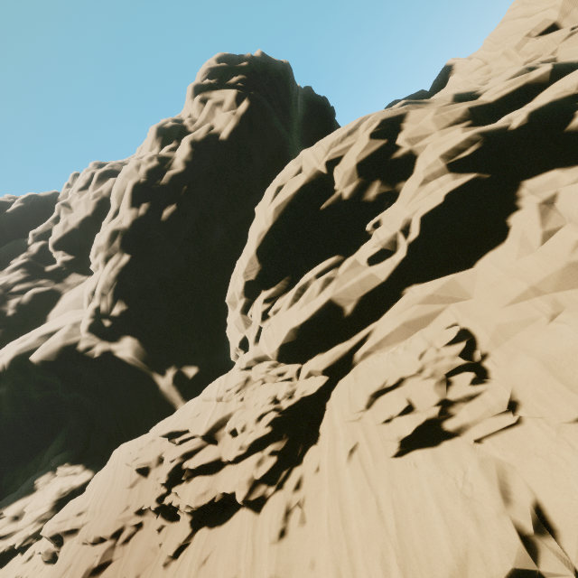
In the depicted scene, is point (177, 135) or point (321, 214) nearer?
point (321, 214)

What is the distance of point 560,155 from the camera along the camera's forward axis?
10828 mm

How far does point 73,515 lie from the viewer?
16969 millimetres

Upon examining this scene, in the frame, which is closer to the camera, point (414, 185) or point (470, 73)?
point (414, 185)

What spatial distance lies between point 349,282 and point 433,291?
3527 millimetres

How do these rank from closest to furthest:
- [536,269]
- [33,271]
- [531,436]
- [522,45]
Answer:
[531,436]
[536,269]
[522,45]
[33,271]

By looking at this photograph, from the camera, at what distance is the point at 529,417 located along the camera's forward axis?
763 cm

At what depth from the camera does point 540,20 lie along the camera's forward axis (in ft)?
65.7

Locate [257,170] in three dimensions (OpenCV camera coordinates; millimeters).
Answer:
(-3480, -13266, 32281)

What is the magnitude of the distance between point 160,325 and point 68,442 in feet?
44.5

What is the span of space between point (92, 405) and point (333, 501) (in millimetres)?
29850

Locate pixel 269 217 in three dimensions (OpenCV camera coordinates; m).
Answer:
(-1.07, -3.94, 15.86)

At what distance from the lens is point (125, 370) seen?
88.4 feet

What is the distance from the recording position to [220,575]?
866 centimetres

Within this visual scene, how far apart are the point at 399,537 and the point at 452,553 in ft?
3.97

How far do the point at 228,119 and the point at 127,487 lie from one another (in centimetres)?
3287

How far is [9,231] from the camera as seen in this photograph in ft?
189

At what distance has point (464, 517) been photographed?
20.3 feet

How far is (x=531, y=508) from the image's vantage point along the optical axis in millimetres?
6004

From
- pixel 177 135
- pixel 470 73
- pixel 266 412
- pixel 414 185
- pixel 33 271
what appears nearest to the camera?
pixel 266 412

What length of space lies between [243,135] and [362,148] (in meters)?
20.6

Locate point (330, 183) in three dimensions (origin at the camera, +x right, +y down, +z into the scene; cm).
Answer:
(229, -574, 1576)

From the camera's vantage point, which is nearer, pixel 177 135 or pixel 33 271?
pixel 177 135
